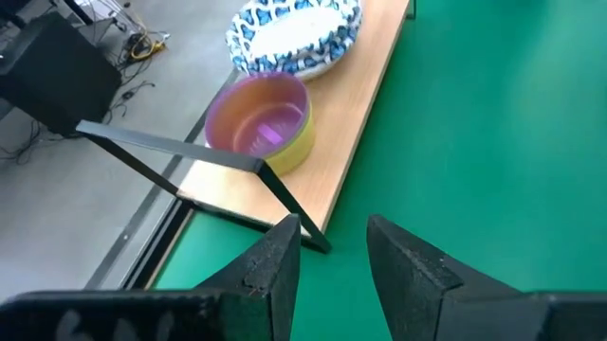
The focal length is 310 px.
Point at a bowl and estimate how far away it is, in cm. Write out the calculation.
Position in the image: (260, 124)
Edge pixels: (218, 97), (313, 136)
Span in the image = √((313 − 218)² + (136 − 97)²) = 103 px
Real span ≈ 12.1 cm
Depth = focal length × real span ÷ span in the image = 310 × 12.1 ÷ 103 = 36.4 cm
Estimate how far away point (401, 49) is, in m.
0.457
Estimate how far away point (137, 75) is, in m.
2.296
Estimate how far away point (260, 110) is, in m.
0.383
